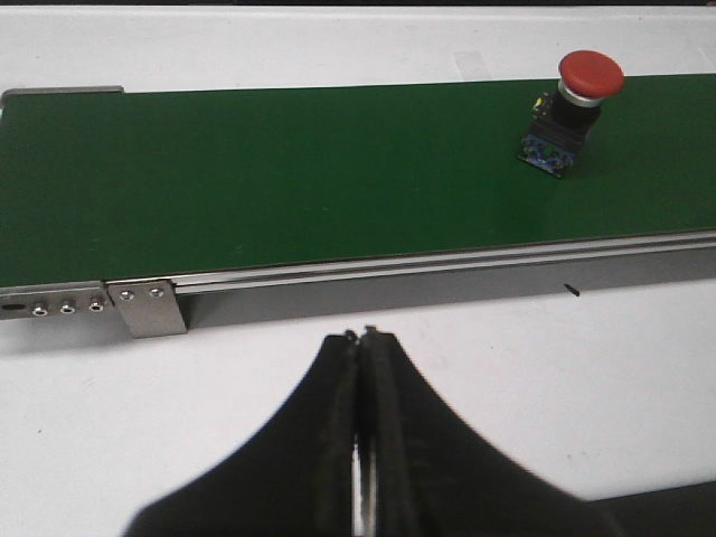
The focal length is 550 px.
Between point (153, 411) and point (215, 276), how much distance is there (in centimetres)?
9.4

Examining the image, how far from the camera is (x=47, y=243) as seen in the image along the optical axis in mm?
311

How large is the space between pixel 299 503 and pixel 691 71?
25.79 inches

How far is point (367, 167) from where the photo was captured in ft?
1.198

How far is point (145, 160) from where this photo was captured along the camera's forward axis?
0.351 meters

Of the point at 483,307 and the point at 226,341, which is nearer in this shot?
the point at 226,341

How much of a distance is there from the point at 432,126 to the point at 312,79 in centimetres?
16.6

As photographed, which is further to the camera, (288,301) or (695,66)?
(695,66)

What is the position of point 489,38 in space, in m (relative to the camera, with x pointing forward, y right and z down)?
(0.568, 0.134, -0.211)

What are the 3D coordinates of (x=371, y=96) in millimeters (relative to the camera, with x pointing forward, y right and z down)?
(403, 10, -108)

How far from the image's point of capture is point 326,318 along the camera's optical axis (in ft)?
1.241

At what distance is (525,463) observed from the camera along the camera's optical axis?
0.338 meters

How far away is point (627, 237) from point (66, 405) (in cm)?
36.0

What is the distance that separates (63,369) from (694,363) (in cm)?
41.8

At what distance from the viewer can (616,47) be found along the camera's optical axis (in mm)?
581

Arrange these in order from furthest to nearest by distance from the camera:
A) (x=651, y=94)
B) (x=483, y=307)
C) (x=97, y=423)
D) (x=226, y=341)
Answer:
(x=651, y=94) → (x=483, y=307) → (x=226, y=341) → (x=97, y=423)

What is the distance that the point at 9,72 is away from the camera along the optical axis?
47.5 centimetres

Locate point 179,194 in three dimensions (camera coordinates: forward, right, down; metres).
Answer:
(0.339, -0.110, -0.031)

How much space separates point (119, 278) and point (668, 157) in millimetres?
372

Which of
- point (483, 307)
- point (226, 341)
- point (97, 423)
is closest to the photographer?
point (97, 423)

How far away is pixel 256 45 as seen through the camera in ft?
1.725

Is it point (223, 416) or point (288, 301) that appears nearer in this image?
point (223, 416)

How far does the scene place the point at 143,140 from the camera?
359 mm
